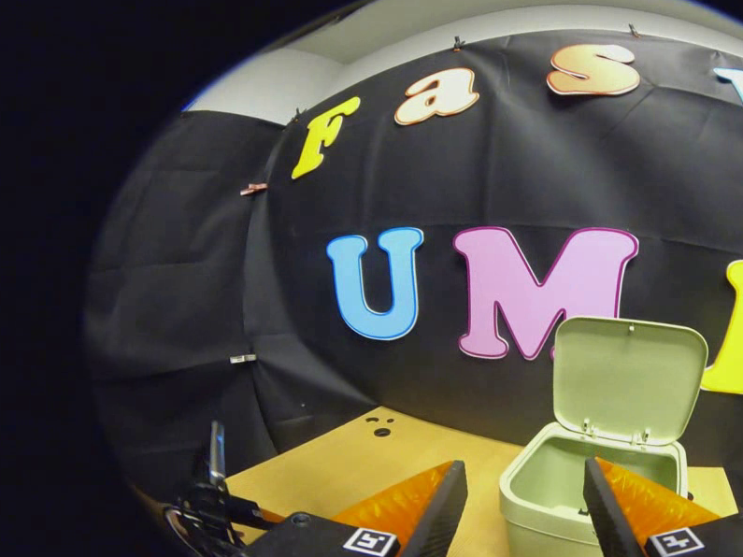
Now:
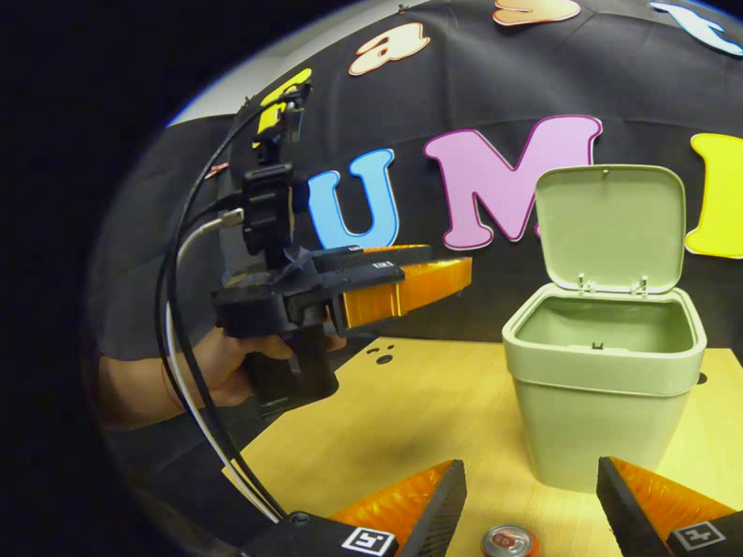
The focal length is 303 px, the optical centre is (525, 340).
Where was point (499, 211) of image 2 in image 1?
[518, 327]
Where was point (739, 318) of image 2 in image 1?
[738, 442]
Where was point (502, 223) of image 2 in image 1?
[519, 340]
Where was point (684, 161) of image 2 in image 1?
[715, 292]
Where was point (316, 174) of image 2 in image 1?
[345, 234]
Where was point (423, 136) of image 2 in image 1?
[455, 224]
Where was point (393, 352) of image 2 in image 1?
[392, 427]
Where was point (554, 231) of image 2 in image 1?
[568, 376]
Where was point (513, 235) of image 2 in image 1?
[528, 353]
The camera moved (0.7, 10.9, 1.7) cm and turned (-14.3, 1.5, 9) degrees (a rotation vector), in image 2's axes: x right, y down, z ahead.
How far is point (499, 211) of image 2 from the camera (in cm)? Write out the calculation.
Match in image 1: (518, 327)
Lens distortion: too large to triangulate
Depth ≈ 54.2 cm
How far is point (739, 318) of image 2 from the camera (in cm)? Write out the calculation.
Match in image 1: (738, 442)
Lens distortion: too large to triangulate
Depth ≈ 56.8 cm
